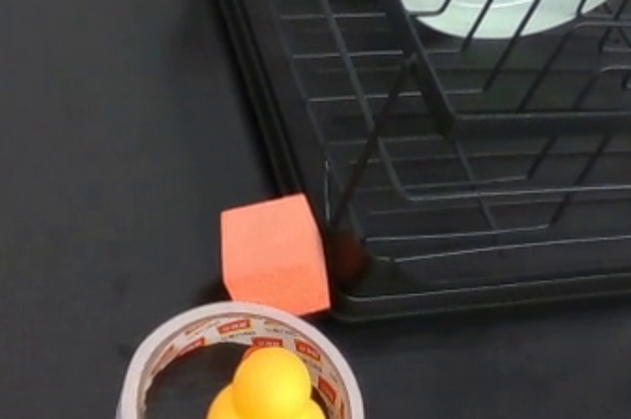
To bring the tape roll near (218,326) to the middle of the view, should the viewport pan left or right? left
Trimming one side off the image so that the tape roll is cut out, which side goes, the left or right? left
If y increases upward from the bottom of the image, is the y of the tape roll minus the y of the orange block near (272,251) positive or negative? negative
